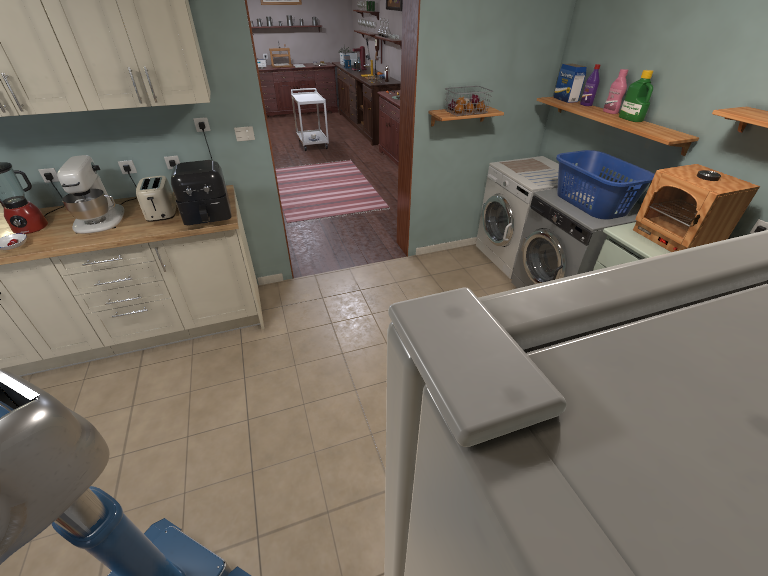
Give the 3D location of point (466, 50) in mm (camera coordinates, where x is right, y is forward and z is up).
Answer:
(596, 2803, 1716)

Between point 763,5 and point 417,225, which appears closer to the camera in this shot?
point 763,5

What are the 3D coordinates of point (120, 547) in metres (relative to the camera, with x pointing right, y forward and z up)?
(-0.747, 1.099, -0.735)

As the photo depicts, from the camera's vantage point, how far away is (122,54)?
193.8 cm

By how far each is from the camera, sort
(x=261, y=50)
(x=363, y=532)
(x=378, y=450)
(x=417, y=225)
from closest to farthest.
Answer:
1. (x=363, y=532)
2. (x=378, y=450)
3. (x=417, y=225)
4. (x=261, y=50)

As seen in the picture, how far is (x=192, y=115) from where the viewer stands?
2472 mm

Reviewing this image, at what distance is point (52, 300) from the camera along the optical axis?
7.482 ft

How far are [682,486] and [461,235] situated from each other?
12.241 feet

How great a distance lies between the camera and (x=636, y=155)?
2655 millimetres

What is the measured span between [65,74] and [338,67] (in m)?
6.28

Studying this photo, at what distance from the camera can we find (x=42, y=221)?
7.383 feet

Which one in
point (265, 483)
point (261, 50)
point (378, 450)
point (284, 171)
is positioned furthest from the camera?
point (261, 50)

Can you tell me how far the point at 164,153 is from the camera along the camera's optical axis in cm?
254.2

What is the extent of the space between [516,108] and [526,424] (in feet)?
11.63

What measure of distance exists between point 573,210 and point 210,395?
2661 millimetres

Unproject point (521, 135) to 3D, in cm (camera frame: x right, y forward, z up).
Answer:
(119.4, 336.8, 132.4)

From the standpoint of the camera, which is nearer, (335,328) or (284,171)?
(335,328)

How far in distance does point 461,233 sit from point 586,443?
370.7 centimetres

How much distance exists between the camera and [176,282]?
246.6 cm

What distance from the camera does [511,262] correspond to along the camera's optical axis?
3.33 metres

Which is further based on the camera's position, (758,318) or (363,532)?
(363,532)

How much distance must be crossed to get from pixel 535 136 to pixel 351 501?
319.7 cm

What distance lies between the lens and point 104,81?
1981mm
